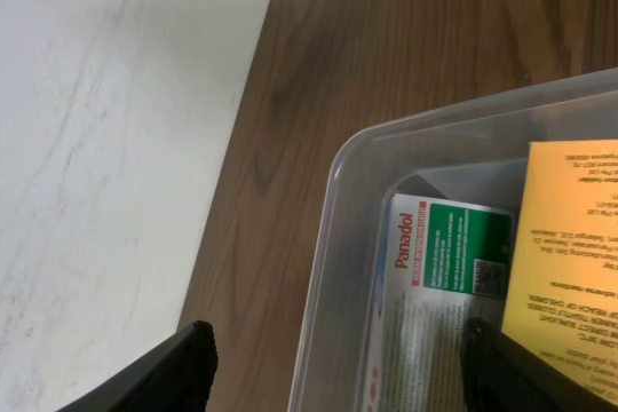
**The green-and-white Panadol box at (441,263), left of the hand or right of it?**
Right

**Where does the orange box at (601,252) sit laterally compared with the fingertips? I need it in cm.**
Right: 6.9 cm

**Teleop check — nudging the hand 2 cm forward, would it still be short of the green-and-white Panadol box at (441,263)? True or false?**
True

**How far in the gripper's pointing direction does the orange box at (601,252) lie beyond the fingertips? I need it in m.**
Approx. 0.007 m

